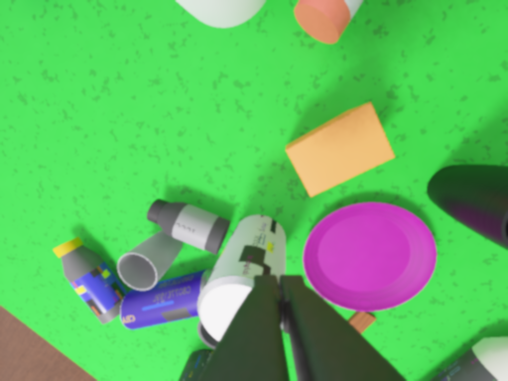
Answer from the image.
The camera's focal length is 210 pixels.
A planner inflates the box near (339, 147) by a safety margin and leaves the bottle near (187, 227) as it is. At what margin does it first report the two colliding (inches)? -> 3.9 inches
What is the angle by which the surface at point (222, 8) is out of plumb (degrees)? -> 5°
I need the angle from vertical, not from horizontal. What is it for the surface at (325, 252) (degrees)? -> 90°
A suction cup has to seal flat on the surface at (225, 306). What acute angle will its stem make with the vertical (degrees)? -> 0°
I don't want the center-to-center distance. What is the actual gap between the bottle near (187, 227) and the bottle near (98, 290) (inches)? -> 4.8 inches
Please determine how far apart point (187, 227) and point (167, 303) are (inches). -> 4.1 inches
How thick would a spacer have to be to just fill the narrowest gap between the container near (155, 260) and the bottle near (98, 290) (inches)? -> 3.2 inches
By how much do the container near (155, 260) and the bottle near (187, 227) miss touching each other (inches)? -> 0.5 inches
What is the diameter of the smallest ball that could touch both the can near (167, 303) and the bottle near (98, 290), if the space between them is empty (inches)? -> 0.6 inches
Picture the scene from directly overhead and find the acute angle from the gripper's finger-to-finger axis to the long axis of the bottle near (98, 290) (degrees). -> 62°
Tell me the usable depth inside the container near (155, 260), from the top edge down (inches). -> 2.3 inches
